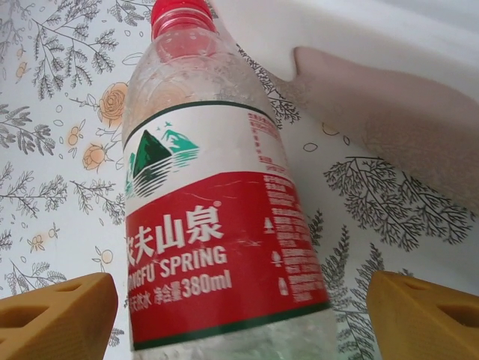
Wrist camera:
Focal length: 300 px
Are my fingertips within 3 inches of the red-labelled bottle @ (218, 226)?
yes
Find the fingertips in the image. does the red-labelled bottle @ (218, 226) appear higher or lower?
higher
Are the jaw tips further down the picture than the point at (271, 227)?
yes
